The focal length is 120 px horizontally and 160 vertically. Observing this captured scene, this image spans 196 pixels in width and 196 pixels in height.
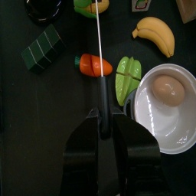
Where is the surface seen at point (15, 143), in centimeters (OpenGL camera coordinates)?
(-18.9, -7.9, -27.1)

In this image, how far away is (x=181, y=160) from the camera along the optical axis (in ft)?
0.764

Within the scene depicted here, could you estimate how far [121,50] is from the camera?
0.262 meters

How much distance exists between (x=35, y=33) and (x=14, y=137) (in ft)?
0.637

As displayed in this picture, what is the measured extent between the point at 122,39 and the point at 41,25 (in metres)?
0.201

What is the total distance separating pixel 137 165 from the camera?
0.230ft

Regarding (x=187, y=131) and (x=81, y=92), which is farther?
(x=81, y=92)

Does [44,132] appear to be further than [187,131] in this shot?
Yes

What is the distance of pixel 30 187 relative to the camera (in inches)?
10.08

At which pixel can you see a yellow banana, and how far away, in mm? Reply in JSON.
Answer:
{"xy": [155, 34], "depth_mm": 234}

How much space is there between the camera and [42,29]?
297 mm

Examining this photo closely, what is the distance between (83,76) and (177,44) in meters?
0.206

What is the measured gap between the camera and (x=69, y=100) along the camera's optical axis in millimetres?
269

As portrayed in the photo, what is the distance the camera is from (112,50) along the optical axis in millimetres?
265

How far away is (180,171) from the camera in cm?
23.1

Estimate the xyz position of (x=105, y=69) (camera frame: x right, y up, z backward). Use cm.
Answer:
(1.3, 4.1, -24.1)

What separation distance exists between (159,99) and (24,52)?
28.7 cm

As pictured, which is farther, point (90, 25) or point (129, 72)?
point (90, 25)
